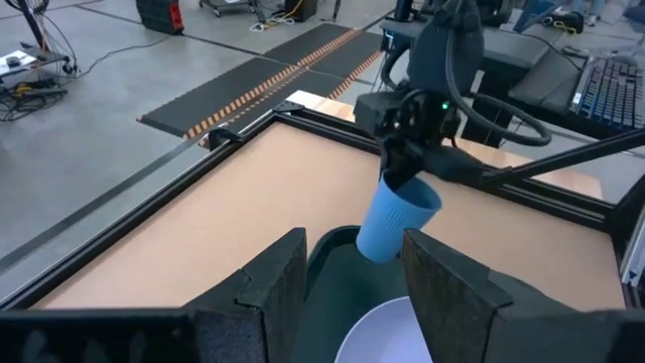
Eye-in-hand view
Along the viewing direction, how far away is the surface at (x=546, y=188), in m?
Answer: Depth: 0.788 m.
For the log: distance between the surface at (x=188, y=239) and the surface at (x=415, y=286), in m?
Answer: About 0.536 m apart.
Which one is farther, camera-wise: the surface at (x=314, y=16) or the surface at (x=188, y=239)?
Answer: The surface at (x=314, y=16).
